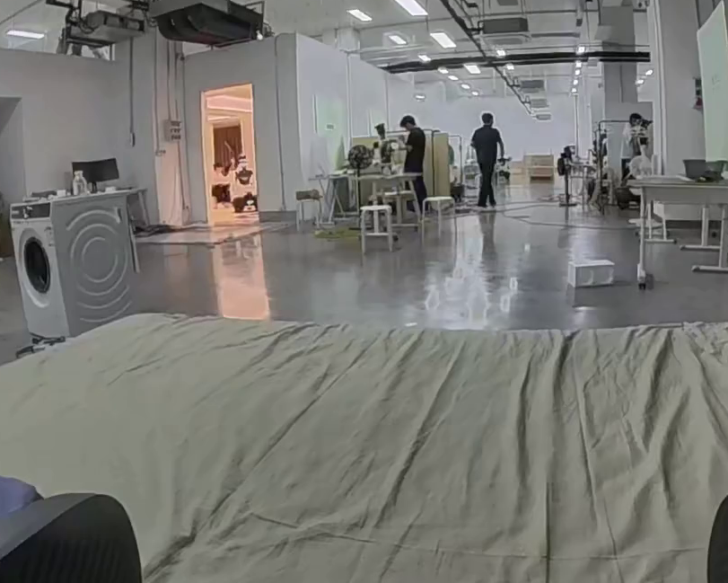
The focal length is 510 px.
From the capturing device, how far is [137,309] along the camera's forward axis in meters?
3.140

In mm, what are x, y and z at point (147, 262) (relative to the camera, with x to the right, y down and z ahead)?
(-2447, -291, 5455)

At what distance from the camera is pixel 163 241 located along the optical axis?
22.004 ft

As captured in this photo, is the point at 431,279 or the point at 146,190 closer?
the point at 431,279

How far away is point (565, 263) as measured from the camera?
4045mm

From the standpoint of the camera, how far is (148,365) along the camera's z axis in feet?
3.703

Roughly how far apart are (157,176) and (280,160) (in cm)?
199.6

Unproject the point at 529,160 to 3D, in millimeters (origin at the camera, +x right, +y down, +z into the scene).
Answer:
(2347, -1869, 6847)

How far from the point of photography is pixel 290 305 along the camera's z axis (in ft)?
11.481

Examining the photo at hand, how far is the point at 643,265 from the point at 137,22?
25.538ft

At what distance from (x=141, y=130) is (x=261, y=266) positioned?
4278 millimetres

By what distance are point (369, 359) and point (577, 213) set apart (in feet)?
19.897

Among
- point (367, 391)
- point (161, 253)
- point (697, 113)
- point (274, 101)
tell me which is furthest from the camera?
point (274, 101)

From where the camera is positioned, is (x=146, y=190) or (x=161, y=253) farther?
(x=146, y=190)

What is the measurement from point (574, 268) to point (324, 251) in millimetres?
2769

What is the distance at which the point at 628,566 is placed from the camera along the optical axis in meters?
0.442

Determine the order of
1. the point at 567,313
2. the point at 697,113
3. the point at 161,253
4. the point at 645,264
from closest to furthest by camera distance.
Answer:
the point at 567,313, the point at 645,264, the point at 697,113, the point at 161,253

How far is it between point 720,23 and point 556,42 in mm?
4198

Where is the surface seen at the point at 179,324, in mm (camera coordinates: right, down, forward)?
(-547, 103, 1459)

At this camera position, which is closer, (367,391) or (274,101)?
(367,391)

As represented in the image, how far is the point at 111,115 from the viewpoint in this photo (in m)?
7.331

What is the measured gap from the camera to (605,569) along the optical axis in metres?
0.447

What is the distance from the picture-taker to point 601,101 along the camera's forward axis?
6462 millimetres
